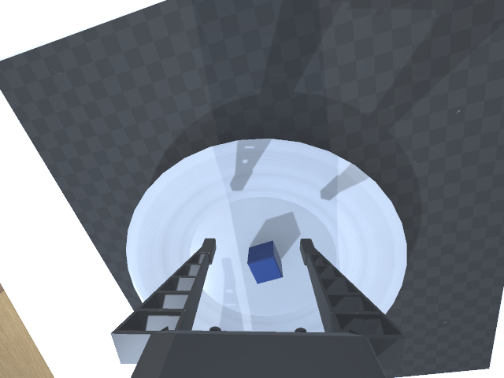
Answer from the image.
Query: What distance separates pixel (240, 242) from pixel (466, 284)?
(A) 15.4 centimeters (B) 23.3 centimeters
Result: B
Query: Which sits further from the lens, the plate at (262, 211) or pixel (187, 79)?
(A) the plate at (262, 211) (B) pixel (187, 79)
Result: A
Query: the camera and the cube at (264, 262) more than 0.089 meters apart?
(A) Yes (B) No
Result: A
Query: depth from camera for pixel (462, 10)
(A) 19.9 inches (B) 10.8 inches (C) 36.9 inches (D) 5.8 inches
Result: D
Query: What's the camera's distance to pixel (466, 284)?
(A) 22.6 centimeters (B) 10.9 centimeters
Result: A
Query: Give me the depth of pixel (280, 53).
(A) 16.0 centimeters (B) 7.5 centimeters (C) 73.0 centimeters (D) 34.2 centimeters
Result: A
